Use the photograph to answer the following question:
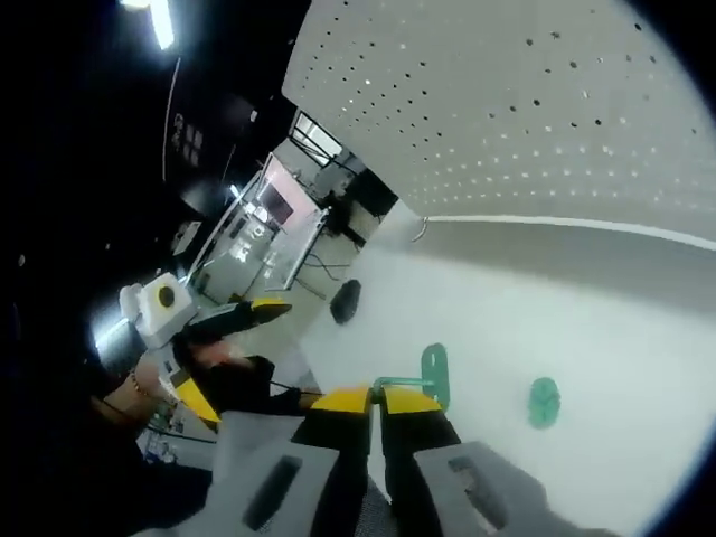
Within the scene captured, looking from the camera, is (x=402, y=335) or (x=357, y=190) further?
(x=357, y=190)

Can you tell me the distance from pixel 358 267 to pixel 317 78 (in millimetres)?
415

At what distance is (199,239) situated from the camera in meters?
4.725

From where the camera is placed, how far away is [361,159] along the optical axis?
387mm

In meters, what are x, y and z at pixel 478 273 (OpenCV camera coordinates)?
(0.136, -0.002, 0.288)

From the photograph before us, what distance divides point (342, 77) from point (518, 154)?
0.743 feet

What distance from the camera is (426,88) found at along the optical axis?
0.597ft

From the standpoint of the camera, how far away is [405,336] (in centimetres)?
32.1

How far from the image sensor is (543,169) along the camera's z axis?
180mm

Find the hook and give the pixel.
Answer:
(435, 369)

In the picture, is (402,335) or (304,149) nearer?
(402,335)

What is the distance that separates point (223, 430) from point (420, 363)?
0.921 feet

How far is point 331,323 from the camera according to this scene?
1.638 feet

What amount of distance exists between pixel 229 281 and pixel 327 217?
5542 mm

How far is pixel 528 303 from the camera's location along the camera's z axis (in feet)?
0.688

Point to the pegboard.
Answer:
(537, 101)

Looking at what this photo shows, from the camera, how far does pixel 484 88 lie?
0.472ft

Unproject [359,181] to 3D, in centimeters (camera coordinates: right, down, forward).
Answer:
(-15.8, -105.6, 254.5)

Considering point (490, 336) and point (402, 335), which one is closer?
point (490, 336)
